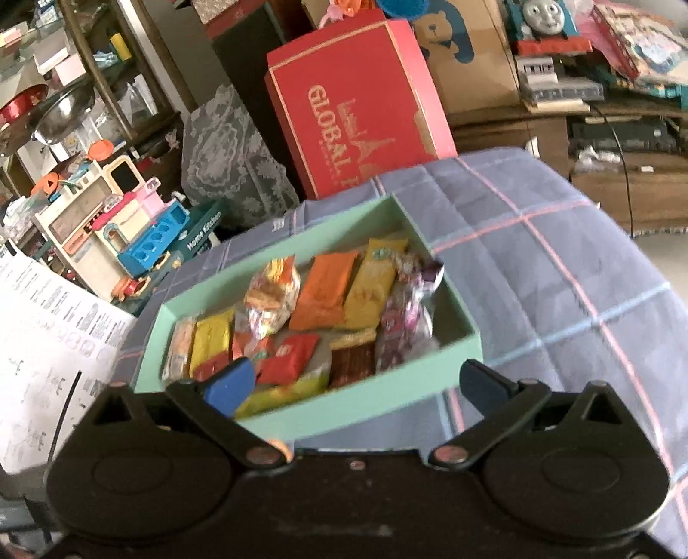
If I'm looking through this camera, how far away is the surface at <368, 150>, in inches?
24.5 inches
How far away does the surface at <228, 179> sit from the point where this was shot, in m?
1.035 meters
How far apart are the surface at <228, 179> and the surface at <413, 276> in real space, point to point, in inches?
38.9 inches
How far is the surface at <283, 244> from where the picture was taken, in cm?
40.9 centimeters
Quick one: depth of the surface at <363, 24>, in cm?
49.5 centimeters
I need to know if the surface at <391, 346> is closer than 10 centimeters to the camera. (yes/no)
no
